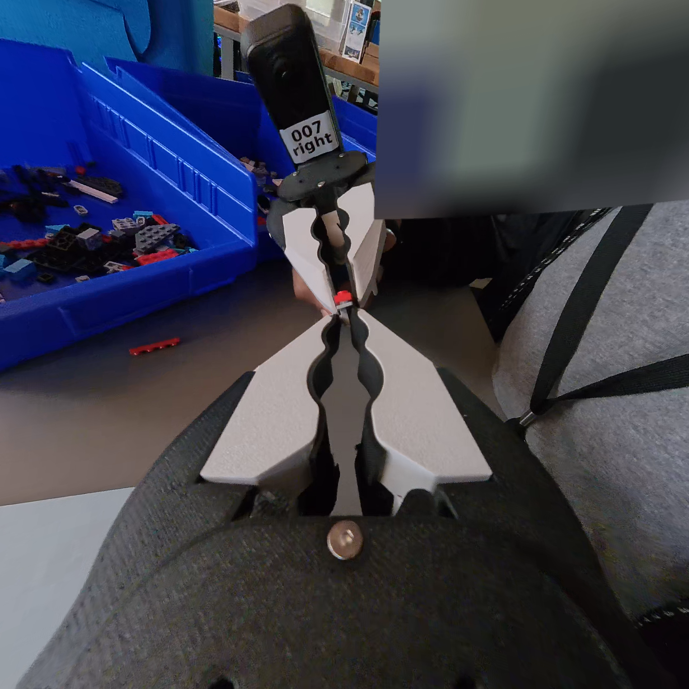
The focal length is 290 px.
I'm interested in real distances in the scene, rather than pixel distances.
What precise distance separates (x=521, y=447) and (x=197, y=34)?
57.0 centimetres

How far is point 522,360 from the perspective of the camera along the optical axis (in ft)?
0.83

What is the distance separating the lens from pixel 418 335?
1.043 feet

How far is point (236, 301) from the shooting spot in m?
0.28

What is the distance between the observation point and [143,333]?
0.22 meters

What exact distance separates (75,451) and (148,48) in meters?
0.47

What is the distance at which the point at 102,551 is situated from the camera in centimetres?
5.3

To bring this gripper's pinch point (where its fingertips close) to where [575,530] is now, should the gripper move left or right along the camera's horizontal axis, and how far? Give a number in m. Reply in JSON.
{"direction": "right", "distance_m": 0.044}

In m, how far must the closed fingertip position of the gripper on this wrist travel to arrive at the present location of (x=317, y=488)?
0.11

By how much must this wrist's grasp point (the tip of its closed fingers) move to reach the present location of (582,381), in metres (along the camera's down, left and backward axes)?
(0.041, -0.160, -0.043)

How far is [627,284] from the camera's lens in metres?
0.18

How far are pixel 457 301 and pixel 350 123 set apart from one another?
1.538 feet

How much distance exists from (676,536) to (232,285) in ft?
1.13

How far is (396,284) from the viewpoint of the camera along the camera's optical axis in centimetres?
37.4

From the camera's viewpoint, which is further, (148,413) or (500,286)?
(500,286)

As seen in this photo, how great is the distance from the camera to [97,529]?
0.14 meters

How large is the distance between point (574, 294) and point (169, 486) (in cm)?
25.6

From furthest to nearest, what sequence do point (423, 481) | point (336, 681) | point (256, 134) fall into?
1. point (256, 134)
2. point (423, 481)
3. point (336, 681)

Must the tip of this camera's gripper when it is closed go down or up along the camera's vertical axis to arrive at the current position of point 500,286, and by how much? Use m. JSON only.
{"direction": "up", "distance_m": 0.051}

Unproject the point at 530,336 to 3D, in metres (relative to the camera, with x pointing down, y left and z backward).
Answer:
(-0.007, -0.160, -0.249)

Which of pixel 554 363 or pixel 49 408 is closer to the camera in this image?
pixel 49 408

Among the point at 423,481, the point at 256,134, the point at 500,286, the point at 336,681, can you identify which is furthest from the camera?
the point at 256,134

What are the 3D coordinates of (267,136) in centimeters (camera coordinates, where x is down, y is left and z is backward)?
(-34.0, 12.5, -47.1)

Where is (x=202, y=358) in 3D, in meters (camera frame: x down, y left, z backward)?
(0.011, 0.110, -0.224)

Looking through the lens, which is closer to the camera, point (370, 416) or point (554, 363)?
point (370, 416)

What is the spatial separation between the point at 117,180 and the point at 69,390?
11.15 inches

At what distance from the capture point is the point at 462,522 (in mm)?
56
